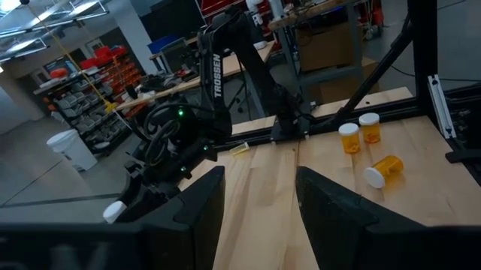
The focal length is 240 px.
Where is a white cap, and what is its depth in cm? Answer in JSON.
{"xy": [374, 178], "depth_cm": 49.3}
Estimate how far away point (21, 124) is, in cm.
480.0
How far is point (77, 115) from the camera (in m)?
3.67
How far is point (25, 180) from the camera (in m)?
4.07
